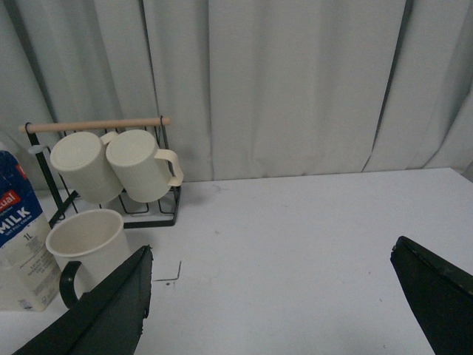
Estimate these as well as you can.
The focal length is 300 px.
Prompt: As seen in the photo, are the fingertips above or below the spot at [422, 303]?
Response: In the photo, the fingertips are above the spot at [422, 303].

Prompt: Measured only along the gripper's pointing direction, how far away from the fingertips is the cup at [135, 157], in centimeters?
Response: It's 30.7cm.

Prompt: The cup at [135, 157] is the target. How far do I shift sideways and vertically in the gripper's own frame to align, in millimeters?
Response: It's 155mm to the left and 112mm down in the gripper's frame.

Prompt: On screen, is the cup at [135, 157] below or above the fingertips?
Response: The cup at [135, 157] appears above the fingertips in the image.

